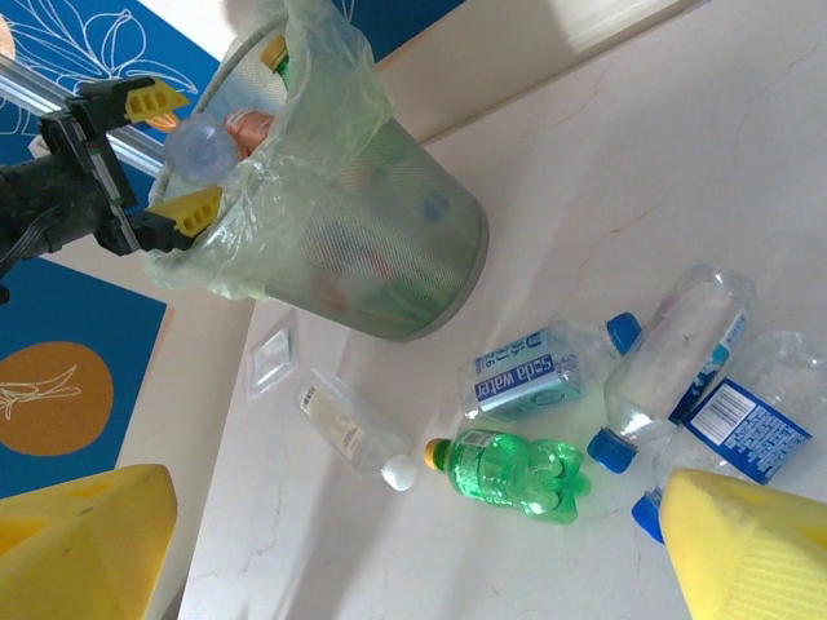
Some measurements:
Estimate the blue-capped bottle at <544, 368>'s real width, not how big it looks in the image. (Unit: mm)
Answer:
64 millimetres.
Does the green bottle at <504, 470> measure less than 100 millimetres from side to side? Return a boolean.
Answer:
True
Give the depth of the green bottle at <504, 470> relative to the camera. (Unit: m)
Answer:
0.397 metres.
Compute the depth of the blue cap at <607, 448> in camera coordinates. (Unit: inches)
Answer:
14.5 inches.
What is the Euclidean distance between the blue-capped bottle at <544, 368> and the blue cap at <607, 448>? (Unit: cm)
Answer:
7.6 centimetres.
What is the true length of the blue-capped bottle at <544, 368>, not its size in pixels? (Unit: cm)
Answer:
16.2 centimetres.
